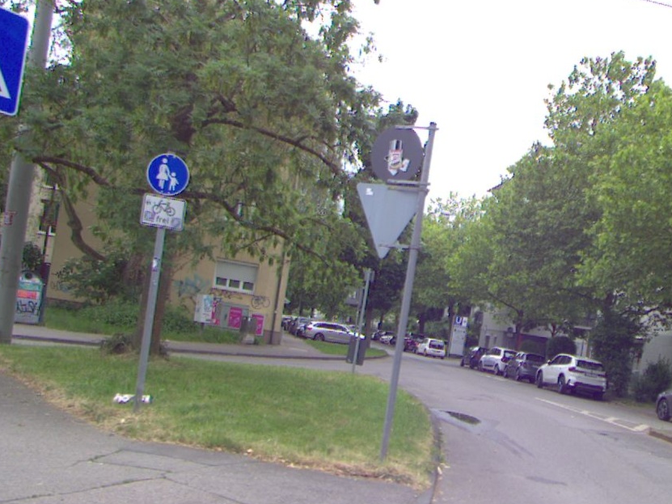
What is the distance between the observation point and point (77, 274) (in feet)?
120

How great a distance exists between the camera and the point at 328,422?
34.7 feet

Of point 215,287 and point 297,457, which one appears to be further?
point 215,287

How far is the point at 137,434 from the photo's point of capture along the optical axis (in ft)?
26.6

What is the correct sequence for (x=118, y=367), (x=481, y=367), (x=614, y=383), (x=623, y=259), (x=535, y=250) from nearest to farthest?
(x=118, y=367)
(x=623, y=259)
(x=614, y=383)
(x=535, y=250)
(x=481, y=367)

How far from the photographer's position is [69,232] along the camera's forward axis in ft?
120

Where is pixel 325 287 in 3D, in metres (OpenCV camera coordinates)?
(-0.20, 0.85, 19.67)

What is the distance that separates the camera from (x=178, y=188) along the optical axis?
895 centimetres

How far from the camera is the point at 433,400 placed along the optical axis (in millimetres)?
20236

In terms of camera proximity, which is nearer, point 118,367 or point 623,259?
point 118,367

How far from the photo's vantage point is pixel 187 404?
33.6 feet

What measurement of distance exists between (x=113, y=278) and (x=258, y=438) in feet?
83.2

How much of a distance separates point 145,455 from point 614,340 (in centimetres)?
2806

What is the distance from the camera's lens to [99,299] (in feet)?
107

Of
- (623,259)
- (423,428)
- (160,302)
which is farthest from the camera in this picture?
(623,259)

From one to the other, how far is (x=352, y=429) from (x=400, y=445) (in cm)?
88

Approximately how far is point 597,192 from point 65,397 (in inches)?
901

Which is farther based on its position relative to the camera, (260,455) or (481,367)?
(481,367)

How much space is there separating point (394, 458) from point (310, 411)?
290 centimetres

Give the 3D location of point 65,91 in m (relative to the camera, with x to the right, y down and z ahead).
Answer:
(-4.11, -2.35, 13.72)

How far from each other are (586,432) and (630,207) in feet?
36.4

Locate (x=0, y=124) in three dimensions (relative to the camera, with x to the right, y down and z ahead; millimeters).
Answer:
(-1985, -716, 5378)

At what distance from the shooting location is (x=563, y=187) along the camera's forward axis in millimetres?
34057
